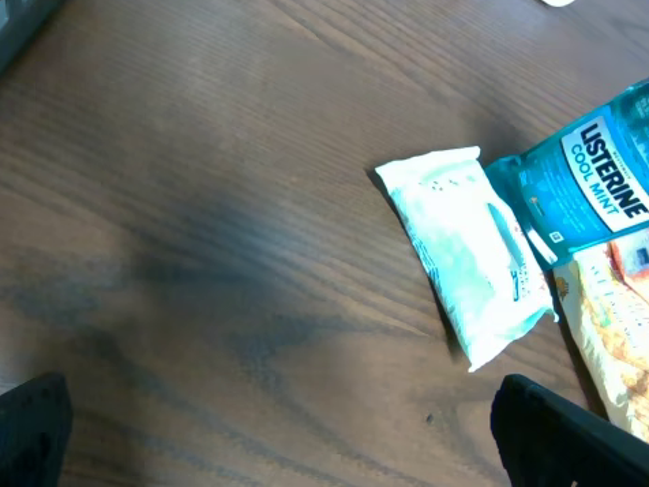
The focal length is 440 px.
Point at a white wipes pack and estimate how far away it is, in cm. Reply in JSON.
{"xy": [464, 232], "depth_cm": 24.0}
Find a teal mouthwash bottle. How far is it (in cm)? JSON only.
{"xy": [612, 178], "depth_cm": 22.3}
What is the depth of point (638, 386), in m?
0.25
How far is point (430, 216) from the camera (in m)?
0.25
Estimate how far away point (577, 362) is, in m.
0.28
